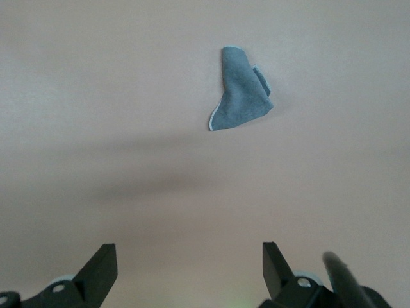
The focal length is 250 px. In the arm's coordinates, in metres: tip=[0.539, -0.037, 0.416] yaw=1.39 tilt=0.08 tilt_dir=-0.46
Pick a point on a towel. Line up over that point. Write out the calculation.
Towel: at (240, 90)
Going straight down, the gripper lands at: (204, 145)
Gap right in the picture: about 0.077 m
Gap up in the picture: about 0.122 m
Picture right, in the arm's axes = (cos(yaw), sin(yaw)) = (cos(1.39), sin(1.39)) = (0.180, 0.984)
Picture up, in the arm's axes = (-sin(yaw), cos(yaw)) = (-0.984, 0.180)
Move = gap right * picture right + gap up * picture up = 0.077 * (0.180, 0.984) + 0.122 * (-0.984, 0.180) = (-0.106, 0.098) m
Target = tip + move = (0.539, -0.037) + (-0.106, 0.098) = (0.433, 0.061) m
Length of the move = sqrt((-0.106)^2 + 0.098^2) = 0.144 m
Already lined up (within 0.02 m)? 0.144 >= 0.02, so no
